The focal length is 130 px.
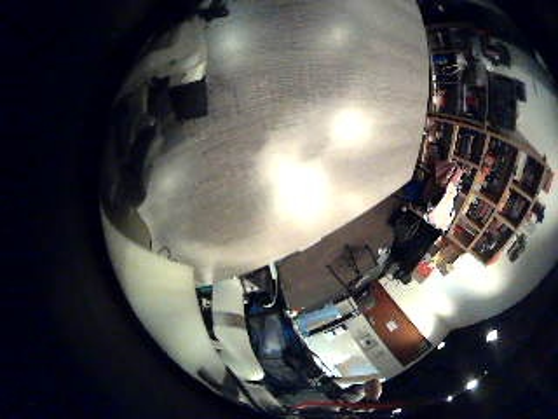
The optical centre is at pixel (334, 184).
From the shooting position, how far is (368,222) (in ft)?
5.649

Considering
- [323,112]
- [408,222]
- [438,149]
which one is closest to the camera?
[323,112]

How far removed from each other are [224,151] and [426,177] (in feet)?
6.555

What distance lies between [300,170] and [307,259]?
65.82 inches

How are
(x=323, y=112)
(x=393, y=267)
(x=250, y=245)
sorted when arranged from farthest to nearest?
(x=393, y=267)
(x=250, y=245)
(x=323, y=112)

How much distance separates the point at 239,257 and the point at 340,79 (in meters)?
0.291

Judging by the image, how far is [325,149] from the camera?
15.5cm

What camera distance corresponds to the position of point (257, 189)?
5.45 inches

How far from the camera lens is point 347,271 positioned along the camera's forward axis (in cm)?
217.3

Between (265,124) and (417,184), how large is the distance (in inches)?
77.01

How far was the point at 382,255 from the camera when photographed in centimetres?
239.7

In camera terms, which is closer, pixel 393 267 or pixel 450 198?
pixel 450 198

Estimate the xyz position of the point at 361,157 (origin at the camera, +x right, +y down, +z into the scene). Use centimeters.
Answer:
(3.9, -3.8, 18.5)

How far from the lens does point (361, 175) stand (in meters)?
0.200

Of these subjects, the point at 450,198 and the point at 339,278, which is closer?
the point at 450,198

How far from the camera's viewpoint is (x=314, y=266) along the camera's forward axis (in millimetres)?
1626

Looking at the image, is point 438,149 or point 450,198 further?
point 438,149

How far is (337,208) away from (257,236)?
13.0cm

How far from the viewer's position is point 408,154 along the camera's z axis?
233 mm

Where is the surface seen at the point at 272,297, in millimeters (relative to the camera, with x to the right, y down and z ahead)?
(-320, 580, 494)

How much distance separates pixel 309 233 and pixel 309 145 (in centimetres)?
13.9

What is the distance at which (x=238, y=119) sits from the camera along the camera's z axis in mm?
99

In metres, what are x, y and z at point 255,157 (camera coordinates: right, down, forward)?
(-0.084, -0.028, 0.123)
